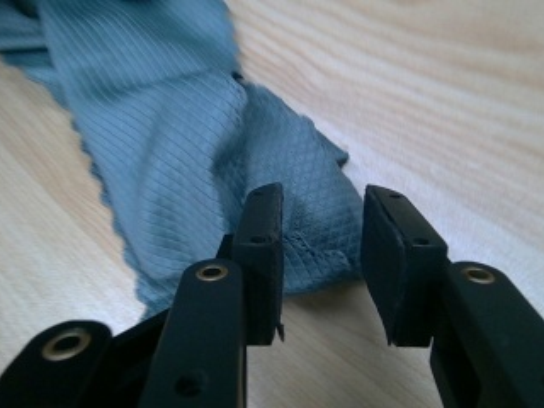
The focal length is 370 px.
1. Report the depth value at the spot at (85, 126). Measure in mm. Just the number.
146
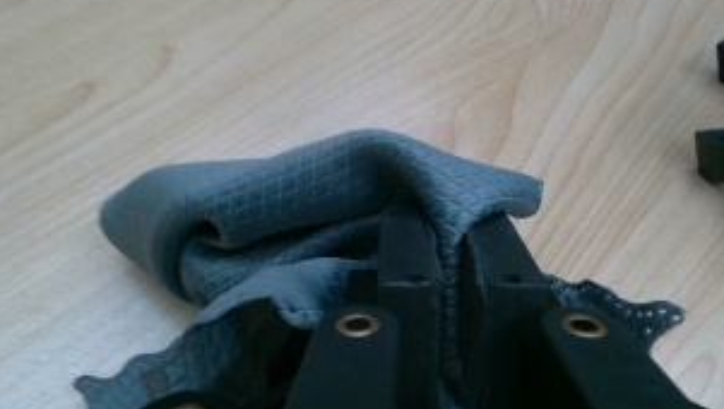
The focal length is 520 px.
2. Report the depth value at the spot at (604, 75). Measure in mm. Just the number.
244
